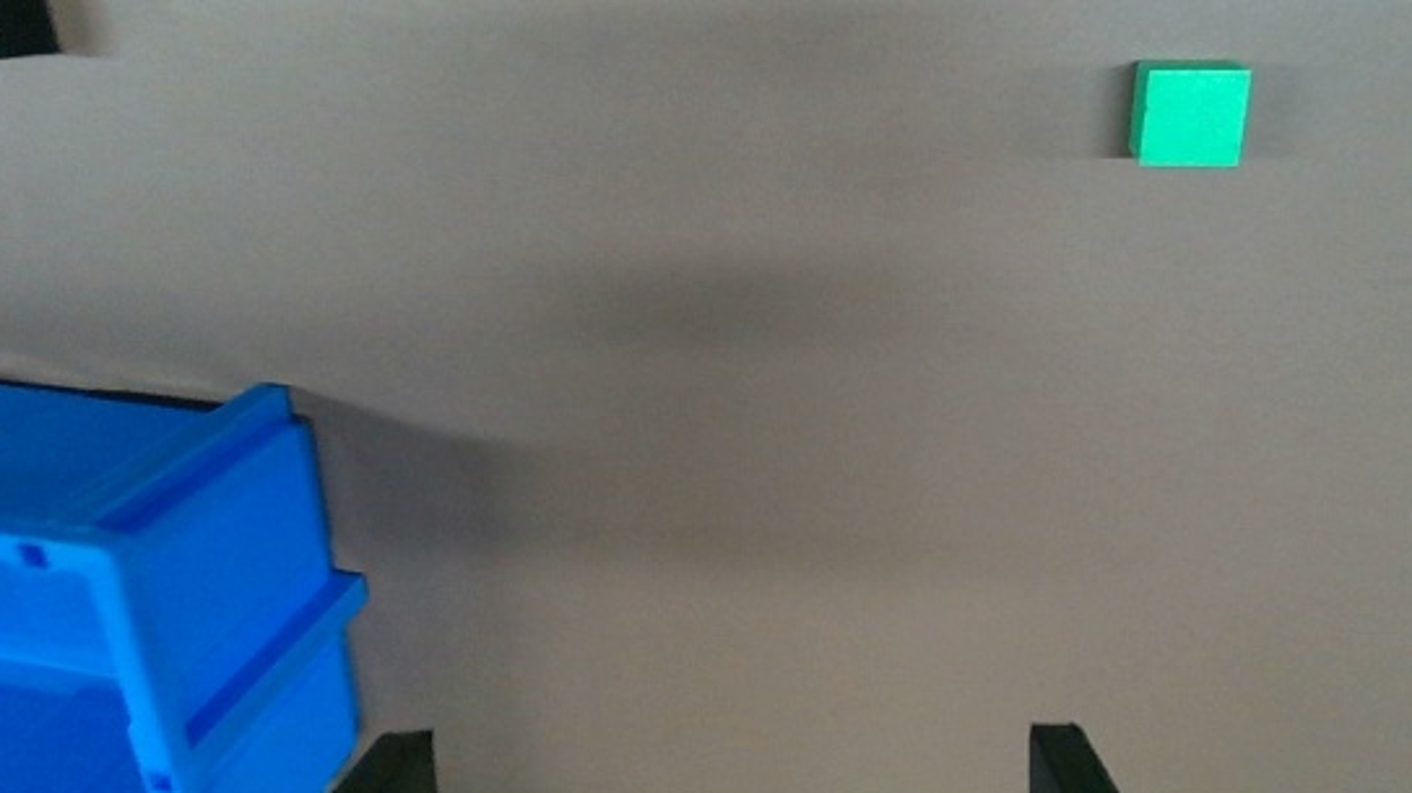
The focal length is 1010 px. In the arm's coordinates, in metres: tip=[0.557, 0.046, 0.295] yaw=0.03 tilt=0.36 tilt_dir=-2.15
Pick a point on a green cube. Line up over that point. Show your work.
Green cube: pixel (1192, 102)
Where the gripper would land: (913, 246)
Error right in the image ≈ 0.101 m
Error up in the image ≈ 0.067 m
Image right, in the arm's axes = (cos(yaw), sin(yaw)) = (cos(0.03), sin(0.03)) = (1.000, 0.030)
Image up, in the arm's axes = (-sin(yaw), cos(yaw)) = (-0.030, 1.000)
Move = error right × image right + error up × image up = 0.101 × (1.000, 0.030) + 0.067 × (-0.030, 1.000) = (0.099, 0.070) m
New position = tip + move = (0.557, 0.046) + (0.099, 0.070) = (0.656, 0.116) m
Distance to move = √(0.099² + 0.070²) = 0.121 m
Lined up to begin with (within 0.02 m)? 0.121 ≥ 0.02, so no
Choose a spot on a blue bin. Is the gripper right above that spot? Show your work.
Blue bin: pixel (157, 601)
Where the gripper would land: (913, 246)
Error right in the image ≈ -0.303 m
Error up in the image ≈ -0.131 m
Image right, in the arm's axes = (cos(yaw), sin(yaw)) = (cos(0.03), sin(0.03)) = (1.000, 0.030)
Image up, in the arm's axes = (-sin(yaw), cos(yaw)) = (-0.030, 1.000)
Move = error right × image right + error up × image up = -0.303 × (1.000, 0.030) + (-0.131) × (-0.030, 1.000) = (-0.299, -0.140) m
New position = tip + move = (0.557, 0.046) + (-0.299, -0.140) = (0.258, -0.094) m
Distance to move = √((-0.299)² + (-0.140)²) = 0.330 m
Lined up (within 0.02 m)? 0.330 ≥ 0.02, so no
